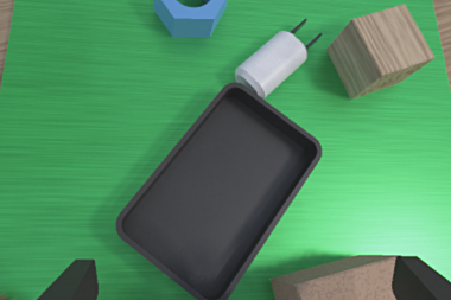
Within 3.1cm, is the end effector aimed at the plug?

No.

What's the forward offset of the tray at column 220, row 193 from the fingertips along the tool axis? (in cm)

7.4cm more.

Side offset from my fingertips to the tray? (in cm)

For the tray: 0.7cm left.

